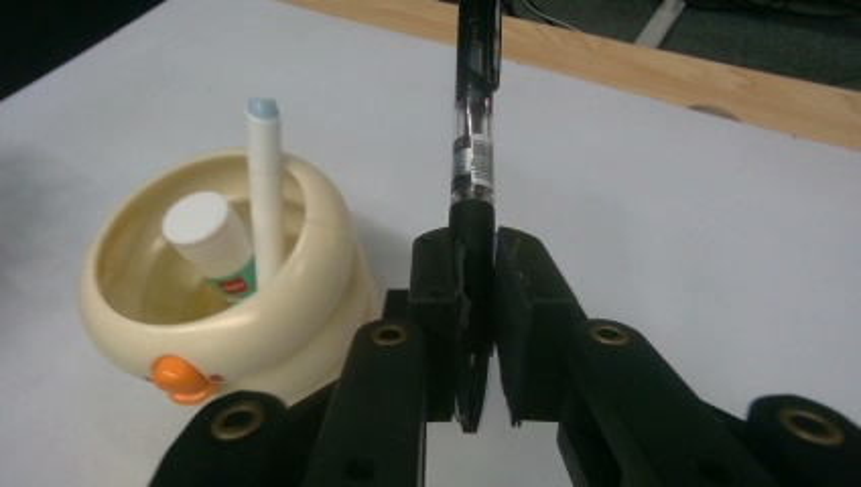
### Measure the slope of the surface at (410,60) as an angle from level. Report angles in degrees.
0

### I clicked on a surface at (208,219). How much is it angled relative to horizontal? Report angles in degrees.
3

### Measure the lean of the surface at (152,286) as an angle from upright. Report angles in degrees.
5

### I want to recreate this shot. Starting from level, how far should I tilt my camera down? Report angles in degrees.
55

